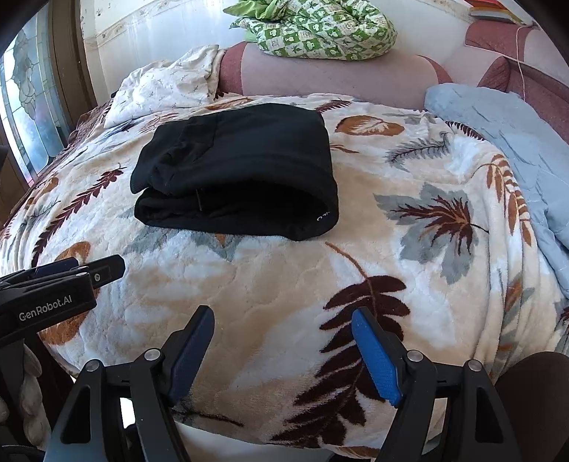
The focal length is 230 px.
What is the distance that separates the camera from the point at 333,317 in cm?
12.9

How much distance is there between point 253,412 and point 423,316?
124 mm

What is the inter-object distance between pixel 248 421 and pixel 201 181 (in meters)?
0.148

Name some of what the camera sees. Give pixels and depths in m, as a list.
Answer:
- pants (241, 167): 0.136 m

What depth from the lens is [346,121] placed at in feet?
1.249

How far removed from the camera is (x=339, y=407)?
3.82 inches

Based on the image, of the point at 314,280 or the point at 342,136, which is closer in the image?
the point at 314,280

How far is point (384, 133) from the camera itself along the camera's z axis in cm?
35.4

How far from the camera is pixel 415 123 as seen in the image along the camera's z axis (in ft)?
1.362

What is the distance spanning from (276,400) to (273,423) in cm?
1.5

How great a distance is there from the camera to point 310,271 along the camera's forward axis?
5.92 inches

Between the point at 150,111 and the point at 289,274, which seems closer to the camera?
the point at 289,274

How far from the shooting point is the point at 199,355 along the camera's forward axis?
0.085 meters

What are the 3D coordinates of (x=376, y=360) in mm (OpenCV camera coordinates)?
(38, 52, 76)

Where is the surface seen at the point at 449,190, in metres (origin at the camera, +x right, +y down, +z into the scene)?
(0.206, -0.054, 0.228)

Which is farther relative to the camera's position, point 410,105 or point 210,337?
point 410,105

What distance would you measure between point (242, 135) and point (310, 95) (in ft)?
1.627

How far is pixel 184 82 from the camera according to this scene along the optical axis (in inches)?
19.85
